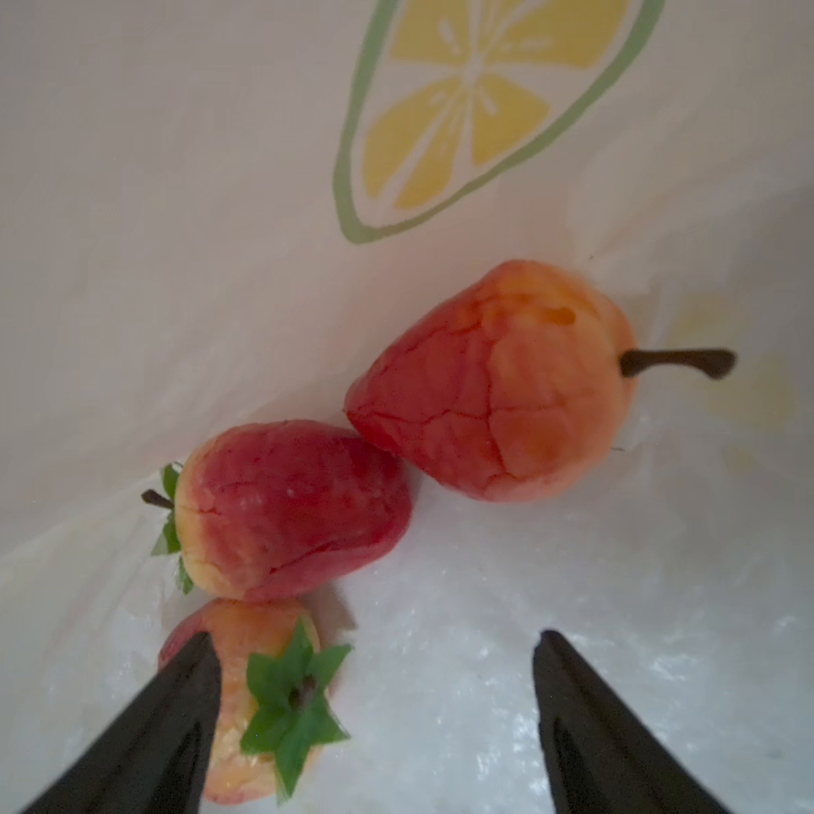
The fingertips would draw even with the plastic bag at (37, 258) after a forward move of 21.8cm.
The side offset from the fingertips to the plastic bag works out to 19.7cm to the left.
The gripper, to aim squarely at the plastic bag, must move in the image up.
